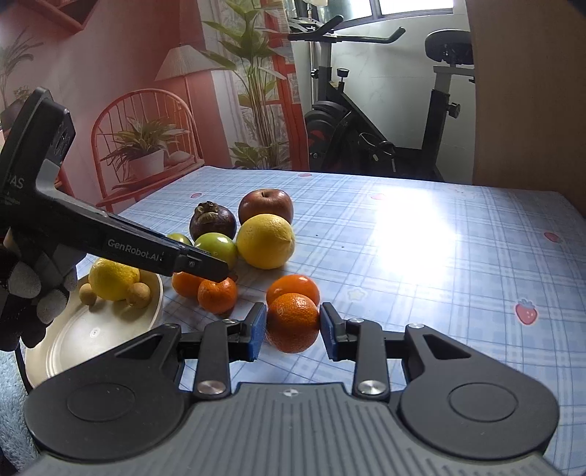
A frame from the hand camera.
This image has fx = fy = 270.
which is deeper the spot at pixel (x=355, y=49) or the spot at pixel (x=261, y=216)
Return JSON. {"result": "spot at pixel (x=355, y=49)"}
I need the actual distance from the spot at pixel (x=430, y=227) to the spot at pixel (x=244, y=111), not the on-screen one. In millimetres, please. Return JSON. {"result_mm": 960}
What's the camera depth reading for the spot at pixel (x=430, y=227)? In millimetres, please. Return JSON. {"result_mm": 300}
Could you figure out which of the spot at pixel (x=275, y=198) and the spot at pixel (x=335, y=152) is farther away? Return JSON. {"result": "spot at pixel (x=335, y=152)"}
